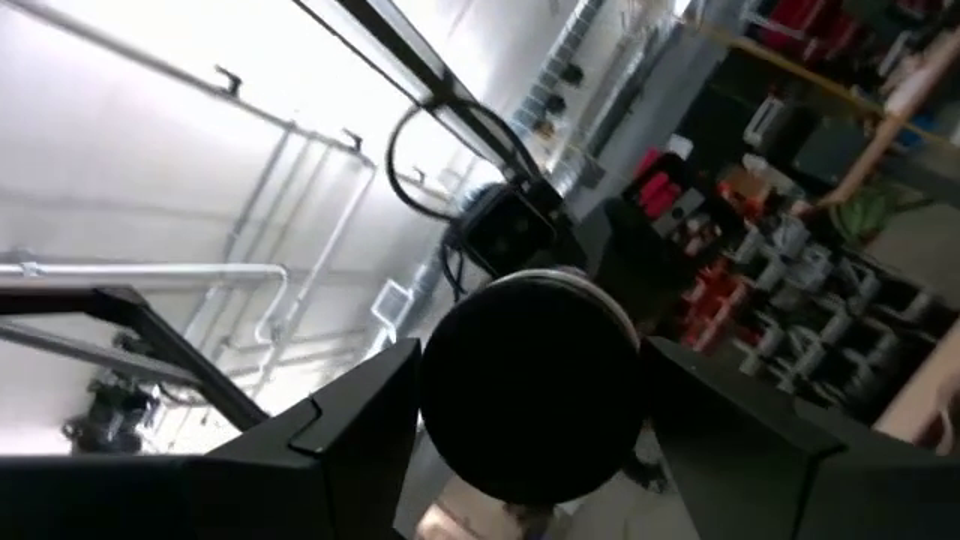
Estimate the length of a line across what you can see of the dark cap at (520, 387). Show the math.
Real size ≈ 4.1 cm
Edge pixels: (420, 387), (642, 387)
Apparent size = 642 - 420 = 222 px
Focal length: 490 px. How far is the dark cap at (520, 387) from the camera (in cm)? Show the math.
Depth = focal length · real size / apparent size = 490 · 4.1 / 222 = 9.0 cm
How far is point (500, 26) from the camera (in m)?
3.267
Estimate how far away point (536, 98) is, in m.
3.850
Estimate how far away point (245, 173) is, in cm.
256.2
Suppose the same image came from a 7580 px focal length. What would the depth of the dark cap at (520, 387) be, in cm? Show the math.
Depth = focal length · real size / apparent size = 7580 · 4.1 / 222 = 140.0 cm
